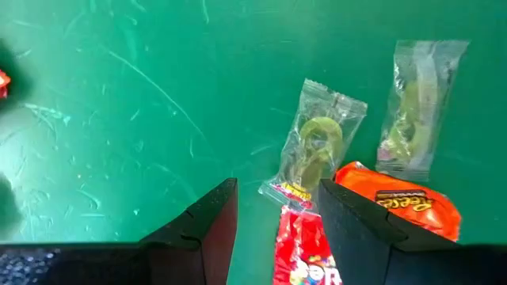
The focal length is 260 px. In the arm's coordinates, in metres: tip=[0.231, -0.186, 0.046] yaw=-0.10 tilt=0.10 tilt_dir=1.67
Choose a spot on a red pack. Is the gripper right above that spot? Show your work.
Red pack: at (305, 265)
Where the gripper would land: (274, 155)
Offset right in the image ≈ 0.020 m
Offset up in the image ≈ -0.070 m
Image right, in the arm's axes = (cos(yaw), sin(yaw)) = (cos(-0.10), sin(-0.10)) = (0.995, -0.100)
Image up, in the arm's axes = (-sin(yaw), cos(yaw)) = (0.100, 0.995)
Move = offset right × image right + offset up × image up = 0.020 × (0.995, -0.100) + (-0.070) × (0.100, 0.995) = (0.013, -0.072) m
Goal = tip + move = (0.231, -0.186) + (0.013, -0.072) = (0.244, -0.258) m
Distance to move = √(0.013² + (-0.072)²) = 0.073 m
Lined up (within 0.02 m)? 0.073 ≥ 0.02, so no
